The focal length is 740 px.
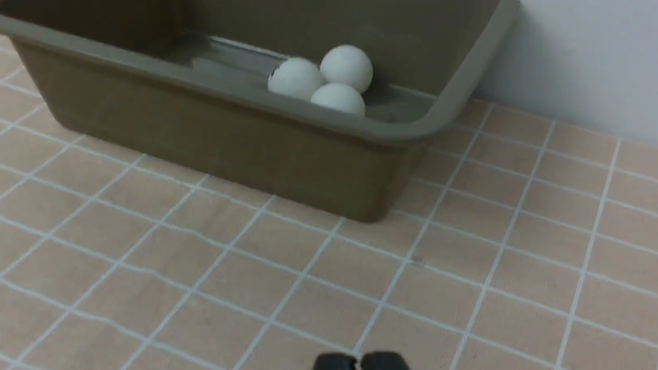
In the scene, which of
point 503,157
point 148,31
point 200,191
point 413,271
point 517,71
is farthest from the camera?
point 148,31

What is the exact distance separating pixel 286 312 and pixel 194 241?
0.251 ft

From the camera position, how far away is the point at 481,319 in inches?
15.56

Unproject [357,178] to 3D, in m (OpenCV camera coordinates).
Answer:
(0.016, -0.004, 0.418)

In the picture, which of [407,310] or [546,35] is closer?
[407,310]

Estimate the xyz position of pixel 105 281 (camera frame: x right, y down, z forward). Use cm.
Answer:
(-12.1, 5.2, 40.1)

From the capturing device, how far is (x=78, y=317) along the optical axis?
37.9cm

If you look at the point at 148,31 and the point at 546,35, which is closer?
the point at 546,35

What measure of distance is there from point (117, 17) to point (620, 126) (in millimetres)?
382

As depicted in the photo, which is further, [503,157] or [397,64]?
[397,64]

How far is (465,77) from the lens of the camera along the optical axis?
0.42 meters

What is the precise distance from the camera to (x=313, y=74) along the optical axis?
526 millimetres

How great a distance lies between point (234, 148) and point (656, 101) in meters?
0.30

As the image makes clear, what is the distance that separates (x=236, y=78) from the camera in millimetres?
578

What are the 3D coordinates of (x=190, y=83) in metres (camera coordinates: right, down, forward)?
(-0.074, -0.054, 0.401)

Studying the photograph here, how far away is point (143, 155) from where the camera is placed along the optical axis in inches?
19.42

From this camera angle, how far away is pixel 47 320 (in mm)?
375

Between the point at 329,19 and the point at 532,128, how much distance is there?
17.5cm

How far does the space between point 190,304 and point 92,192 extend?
11.6 centimetres

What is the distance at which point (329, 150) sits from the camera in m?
0.41

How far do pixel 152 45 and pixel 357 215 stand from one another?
0.853 ft

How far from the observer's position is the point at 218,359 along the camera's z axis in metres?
0.36

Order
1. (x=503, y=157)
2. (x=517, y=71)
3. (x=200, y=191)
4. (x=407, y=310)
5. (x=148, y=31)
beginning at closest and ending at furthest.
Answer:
(x=407, y=310) < (x=200, y=191) < (x=503, y=157) < (x=517, y=71) < (x=148, y=31)
